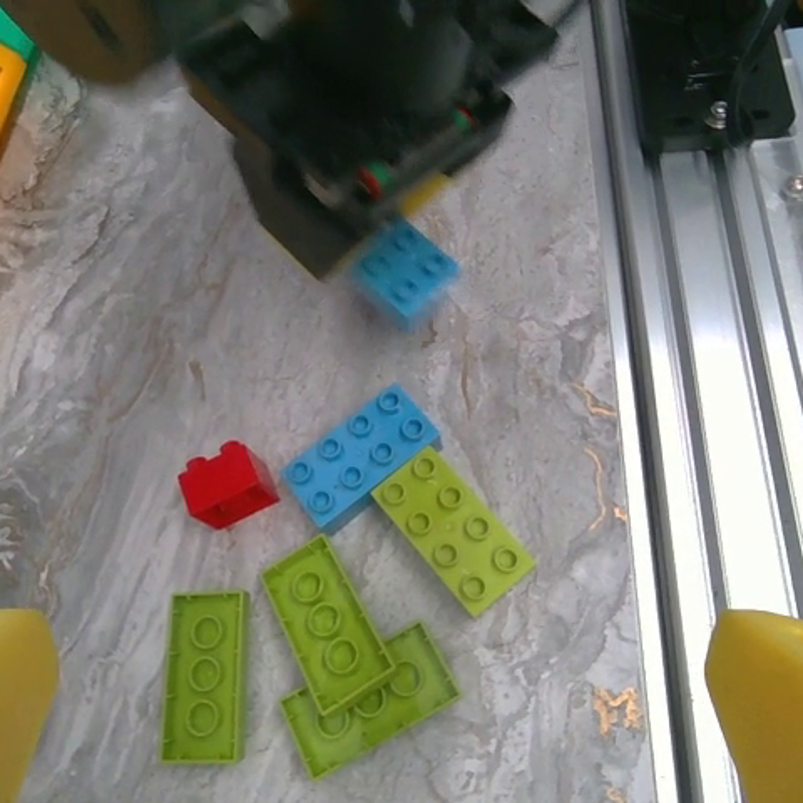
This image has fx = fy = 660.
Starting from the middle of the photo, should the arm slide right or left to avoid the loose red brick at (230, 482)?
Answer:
right
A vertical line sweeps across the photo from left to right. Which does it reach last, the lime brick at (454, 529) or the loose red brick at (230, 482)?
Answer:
the lime brick
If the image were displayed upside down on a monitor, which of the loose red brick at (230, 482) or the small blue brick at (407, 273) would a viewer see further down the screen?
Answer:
the small blue brick
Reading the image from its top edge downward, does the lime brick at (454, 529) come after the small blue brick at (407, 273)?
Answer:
yes
